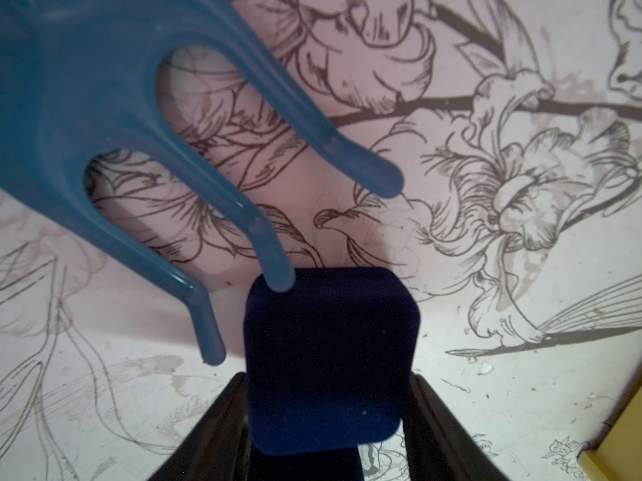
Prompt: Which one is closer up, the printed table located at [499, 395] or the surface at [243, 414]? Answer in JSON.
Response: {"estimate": "surface at [243, 414]"}

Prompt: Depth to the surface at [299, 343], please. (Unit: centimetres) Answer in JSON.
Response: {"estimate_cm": 7.8}

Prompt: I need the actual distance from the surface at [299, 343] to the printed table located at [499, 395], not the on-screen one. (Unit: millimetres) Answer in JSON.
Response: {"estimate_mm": 116}

